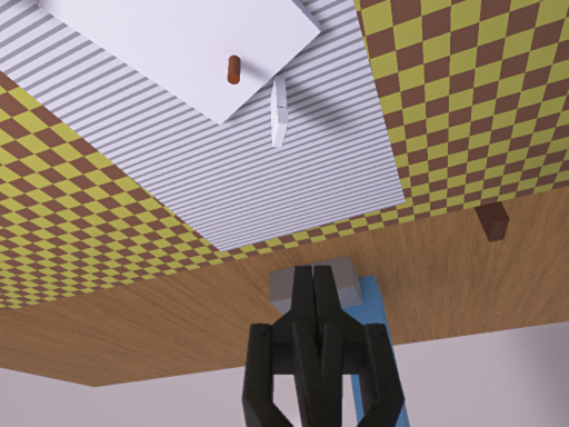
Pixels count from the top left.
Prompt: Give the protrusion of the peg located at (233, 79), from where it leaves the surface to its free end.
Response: 1.0 inches.

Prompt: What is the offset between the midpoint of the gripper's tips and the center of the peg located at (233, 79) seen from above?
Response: 1.9 inches.

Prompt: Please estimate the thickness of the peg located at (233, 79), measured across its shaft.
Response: 0.4 inches.

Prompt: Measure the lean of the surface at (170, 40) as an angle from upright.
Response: 90°.

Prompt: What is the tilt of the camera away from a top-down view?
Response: 55°.

